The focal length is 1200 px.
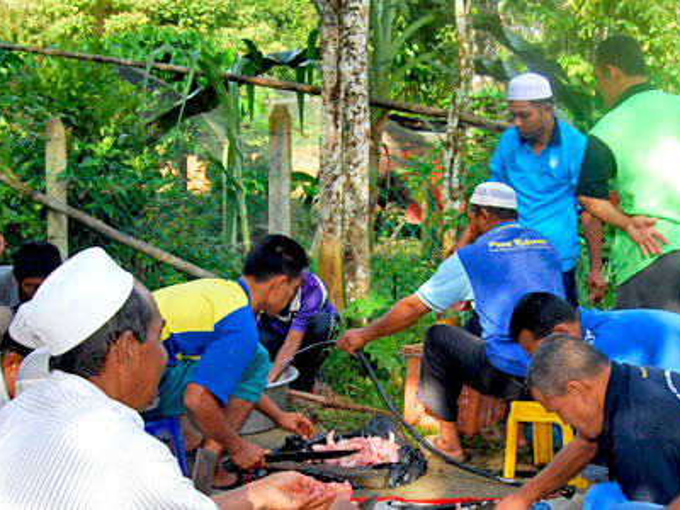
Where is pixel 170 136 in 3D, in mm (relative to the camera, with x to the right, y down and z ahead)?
(-1093, -766, 7854)

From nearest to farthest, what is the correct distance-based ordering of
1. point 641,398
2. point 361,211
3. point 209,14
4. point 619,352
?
point 641,398 → point 619,352 → point 361,211 → point 209,14

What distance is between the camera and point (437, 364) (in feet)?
17.5

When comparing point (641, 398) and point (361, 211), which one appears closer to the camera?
point (641, 398)

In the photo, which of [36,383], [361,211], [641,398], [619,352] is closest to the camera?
[36,383]

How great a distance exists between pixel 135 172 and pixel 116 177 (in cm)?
13

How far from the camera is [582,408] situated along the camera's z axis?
138 inches

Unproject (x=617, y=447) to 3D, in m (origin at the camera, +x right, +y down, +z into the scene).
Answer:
(0.79, 0.55, 3.36)

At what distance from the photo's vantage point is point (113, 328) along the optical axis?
2435 mm

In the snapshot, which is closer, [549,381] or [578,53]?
[549,381]

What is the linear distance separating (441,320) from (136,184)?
2.41m

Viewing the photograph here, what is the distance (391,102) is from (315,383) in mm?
1610

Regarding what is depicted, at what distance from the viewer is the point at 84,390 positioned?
2.34 metres

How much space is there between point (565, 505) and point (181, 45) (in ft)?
18.3

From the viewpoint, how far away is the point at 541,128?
211 inches

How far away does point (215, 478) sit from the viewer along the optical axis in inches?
190

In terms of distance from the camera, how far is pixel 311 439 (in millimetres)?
5261

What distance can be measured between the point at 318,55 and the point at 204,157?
98 cm

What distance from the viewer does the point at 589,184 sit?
5.07 meters

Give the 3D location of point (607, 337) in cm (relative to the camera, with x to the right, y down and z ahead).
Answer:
(98, 30, 433)

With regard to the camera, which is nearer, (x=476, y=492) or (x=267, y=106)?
(x=476, y=492)

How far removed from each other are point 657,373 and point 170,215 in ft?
15.1

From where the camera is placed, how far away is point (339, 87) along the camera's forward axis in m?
6.31
